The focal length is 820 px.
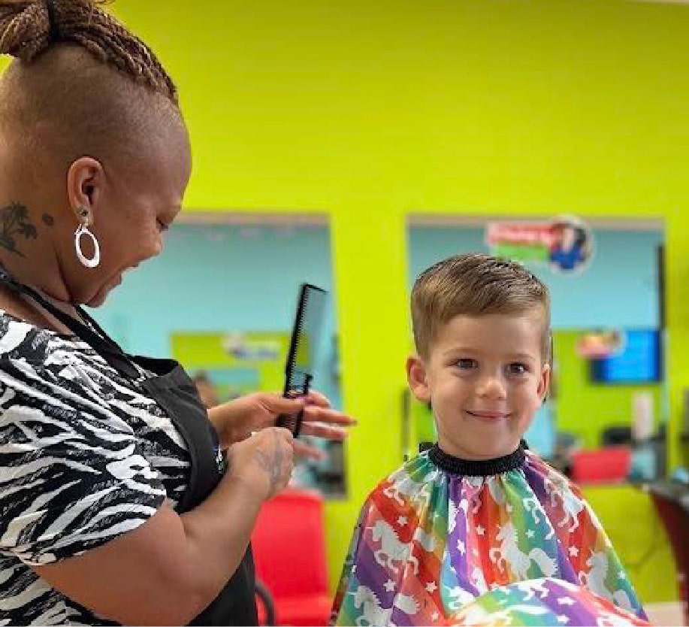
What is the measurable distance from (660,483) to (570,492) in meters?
2.64

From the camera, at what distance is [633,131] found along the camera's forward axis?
3.86 metres

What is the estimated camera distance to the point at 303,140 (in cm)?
356

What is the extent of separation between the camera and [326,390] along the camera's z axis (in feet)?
11.4

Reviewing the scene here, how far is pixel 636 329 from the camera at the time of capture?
3838 millimetres

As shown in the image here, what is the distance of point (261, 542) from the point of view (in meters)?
2.87

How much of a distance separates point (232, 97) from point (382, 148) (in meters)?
0.69

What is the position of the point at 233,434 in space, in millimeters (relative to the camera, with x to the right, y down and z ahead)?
(-176, 191, 1289)

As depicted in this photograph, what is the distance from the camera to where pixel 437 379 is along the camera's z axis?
1167 mm

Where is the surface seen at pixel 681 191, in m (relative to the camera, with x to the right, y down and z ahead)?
(1.62, -0.59, 3.92)

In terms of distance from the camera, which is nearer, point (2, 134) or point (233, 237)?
point (2, 134)

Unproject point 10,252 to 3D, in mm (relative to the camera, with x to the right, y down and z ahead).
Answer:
(-353, -64, 861)

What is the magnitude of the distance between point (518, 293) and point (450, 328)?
4.1 inches

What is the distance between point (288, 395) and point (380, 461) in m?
2.28

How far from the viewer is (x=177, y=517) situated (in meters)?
0.78

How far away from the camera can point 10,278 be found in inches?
32.9

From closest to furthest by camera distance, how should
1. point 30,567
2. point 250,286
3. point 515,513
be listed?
1. point 30,567
2. point 515,513
3. point 250,286

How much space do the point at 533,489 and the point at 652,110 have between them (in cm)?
316

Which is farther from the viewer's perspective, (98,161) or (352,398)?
(352,398)

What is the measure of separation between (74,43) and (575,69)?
132 inches

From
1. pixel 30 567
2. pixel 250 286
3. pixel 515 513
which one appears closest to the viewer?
pixel 30 567

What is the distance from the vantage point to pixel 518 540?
1.15 meters
